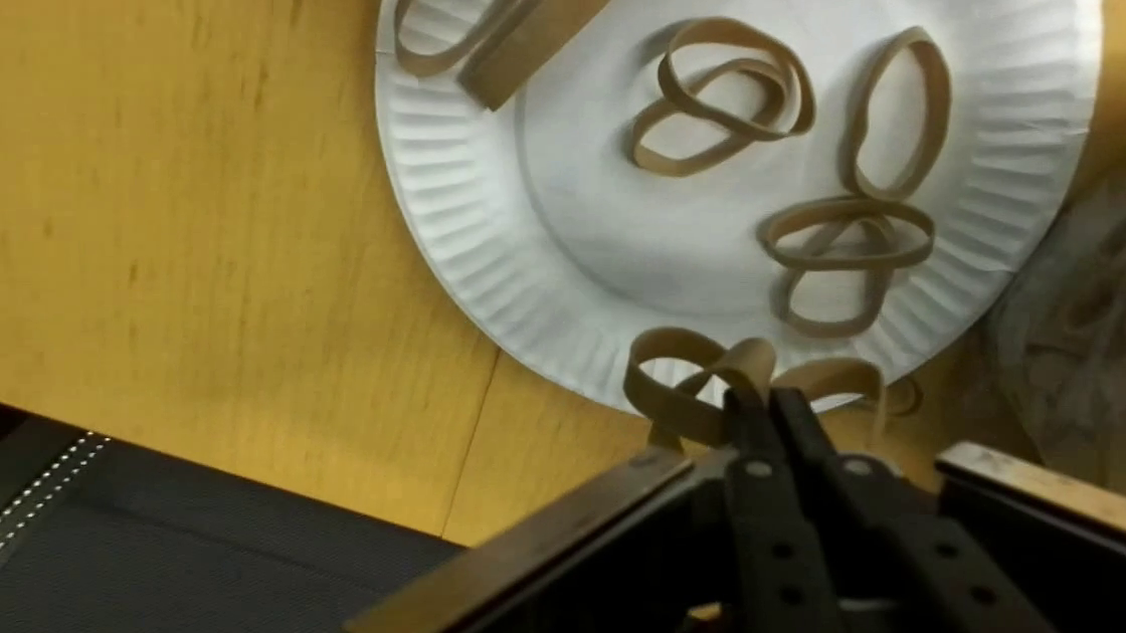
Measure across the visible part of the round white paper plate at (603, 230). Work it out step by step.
True size ≈ 22.6 cm
Edges: (399, 205), (1060, 205)
Size in pixels = 1060 − 399 = 661 px
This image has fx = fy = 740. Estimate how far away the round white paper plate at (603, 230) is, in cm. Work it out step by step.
Depth = focal length × true size ÷ size in pixels = 740 × 22.6 ÷ 661 = 25.3 cm
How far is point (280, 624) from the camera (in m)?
0.387
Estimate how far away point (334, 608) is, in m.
0.397
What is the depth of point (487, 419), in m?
0.341
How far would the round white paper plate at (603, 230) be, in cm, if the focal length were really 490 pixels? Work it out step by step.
Depth = focal length × true size ÷ size in pixels = 490 × 22.6 ÷ 661 = 16.8 cm
